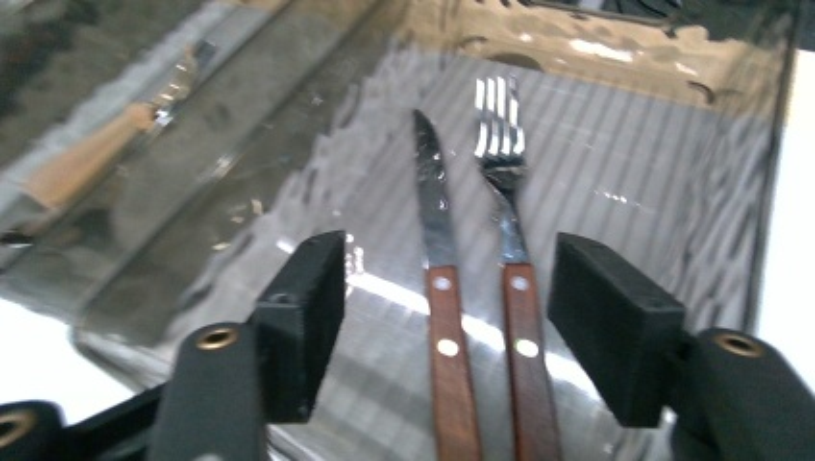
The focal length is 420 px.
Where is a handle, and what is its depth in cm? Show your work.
Position in the image: (456, 435)
Edges: (431, 366), (467, 362)
Span in the image = √((467 - 431)² + (366 - 362)²) = 36 px
Actual span ≈ 1.4 cm
Distance from the camera = focal length · actual span / span in the image = 420 · 1.4 / 36 = 16.3 cm
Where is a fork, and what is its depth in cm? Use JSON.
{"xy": [502, 139], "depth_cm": 22.6}
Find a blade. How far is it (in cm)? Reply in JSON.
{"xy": [431, 175], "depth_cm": 21.6}
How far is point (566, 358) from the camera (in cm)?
16.6
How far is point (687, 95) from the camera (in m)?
0.229
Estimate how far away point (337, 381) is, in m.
0.172
